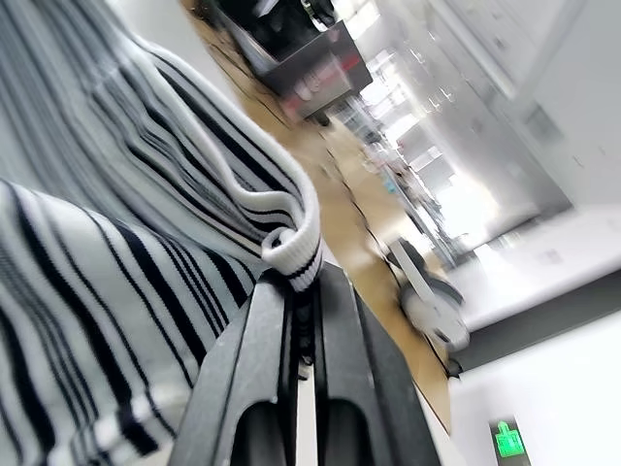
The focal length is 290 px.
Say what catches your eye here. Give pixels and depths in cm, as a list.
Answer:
- dark cabinet (310, 58): 72.5 cm

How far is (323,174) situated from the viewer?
739mm

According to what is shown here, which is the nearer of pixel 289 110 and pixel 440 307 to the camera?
pixel 440 307

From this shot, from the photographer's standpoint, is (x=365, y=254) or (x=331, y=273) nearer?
(x=331, y=273)

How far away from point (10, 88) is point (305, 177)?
0.17 m

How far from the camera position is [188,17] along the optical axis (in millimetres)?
594

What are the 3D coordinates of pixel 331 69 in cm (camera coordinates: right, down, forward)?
(5.8, -45.3, 73.7)

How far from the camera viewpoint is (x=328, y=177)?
2.471 feet

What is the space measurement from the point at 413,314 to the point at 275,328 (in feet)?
1.89

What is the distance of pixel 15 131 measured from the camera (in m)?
0.14

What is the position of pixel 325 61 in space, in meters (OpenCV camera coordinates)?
(0.043, -0.473, 0.737)

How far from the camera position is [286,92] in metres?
0.80

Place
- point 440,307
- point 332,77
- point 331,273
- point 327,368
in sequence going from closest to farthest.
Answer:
1. point 327,368
2. point 331,273
3. point 440,307
4. point 332,77

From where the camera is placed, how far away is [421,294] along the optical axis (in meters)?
0.58

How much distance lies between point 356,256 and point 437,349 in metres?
0.29

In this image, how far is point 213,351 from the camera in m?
0.06

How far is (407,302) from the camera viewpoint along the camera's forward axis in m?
0.60

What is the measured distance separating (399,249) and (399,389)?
64.6 centimetres
